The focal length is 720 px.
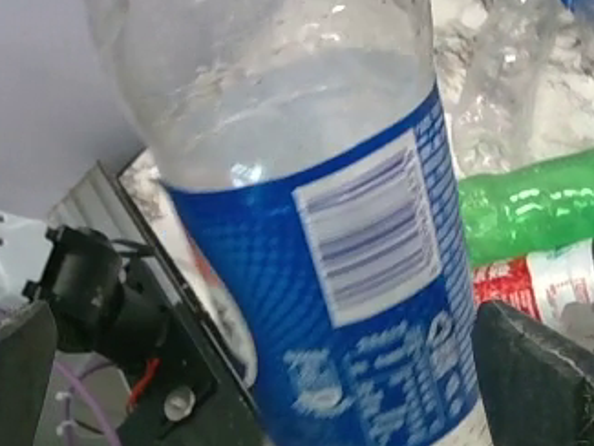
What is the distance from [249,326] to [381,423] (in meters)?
0.033

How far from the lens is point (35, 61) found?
2.500ft

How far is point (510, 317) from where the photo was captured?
127mm

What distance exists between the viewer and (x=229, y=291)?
0.471 feet

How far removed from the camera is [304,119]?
0.125 meters

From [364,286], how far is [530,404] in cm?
3.6

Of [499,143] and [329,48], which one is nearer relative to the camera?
[329,48]

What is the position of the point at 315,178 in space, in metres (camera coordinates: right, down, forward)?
(0.003, -0.008, 0.126)

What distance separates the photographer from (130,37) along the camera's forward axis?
0.125 m

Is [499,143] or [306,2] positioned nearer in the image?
[306,2]

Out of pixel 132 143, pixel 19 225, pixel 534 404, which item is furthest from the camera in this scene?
pixel 132 143

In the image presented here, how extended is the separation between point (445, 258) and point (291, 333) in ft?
0.111

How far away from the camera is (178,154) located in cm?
13.2

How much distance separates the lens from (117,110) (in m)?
0.839

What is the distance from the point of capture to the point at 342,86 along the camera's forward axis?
0.126 meters

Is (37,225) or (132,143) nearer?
(37,225)

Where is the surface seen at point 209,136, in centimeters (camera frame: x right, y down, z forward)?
(-1.6, -1.6, 12.8)

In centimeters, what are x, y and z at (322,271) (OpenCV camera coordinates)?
(0.5, 0.9, 13.2)

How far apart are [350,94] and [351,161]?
0.039 feet

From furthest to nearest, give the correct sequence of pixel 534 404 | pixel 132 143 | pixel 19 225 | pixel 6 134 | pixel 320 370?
pixel 132 143 → pixel 6 134 → pixel 19 225 → pixel 320 370 → pixel 534 404

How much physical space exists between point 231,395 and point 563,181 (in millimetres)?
300

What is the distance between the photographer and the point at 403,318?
13.9cm

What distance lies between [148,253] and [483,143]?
340mm
